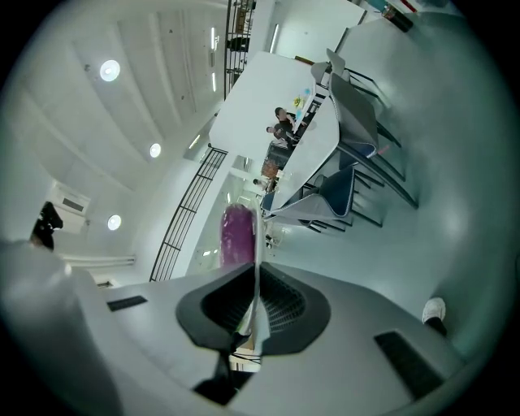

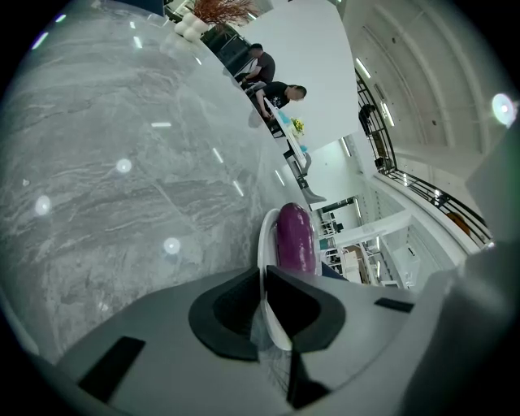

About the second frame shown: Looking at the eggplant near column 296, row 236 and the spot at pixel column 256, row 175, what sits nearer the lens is the eggplant near column 296, row 236.
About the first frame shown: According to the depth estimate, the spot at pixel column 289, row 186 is 1.04 m from the camera.
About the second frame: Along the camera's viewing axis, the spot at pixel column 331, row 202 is 5.36 m out.
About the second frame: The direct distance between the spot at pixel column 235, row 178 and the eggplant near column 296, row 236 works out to 0.11 m.
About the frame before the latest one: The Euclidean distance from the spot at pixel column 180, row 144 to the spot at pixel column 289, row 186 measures 6.76 m.
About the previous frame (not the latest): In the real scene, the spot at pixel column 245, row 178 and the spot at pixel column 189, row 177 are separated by 2.61 m, point to point.
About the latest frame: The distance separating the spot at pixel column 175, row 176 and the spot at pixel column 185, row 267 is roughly 0.07 m.
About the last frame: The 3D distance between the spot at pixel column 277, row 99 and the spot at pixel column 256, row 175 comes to 1.79 m.
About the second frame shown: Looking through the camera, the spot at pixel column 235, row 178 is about 0.16 m away.
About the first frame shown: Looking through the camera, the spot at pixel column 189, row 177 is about 5.09 m away.
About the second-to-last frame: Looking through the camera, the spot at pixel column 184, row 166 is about 5.18 m away.
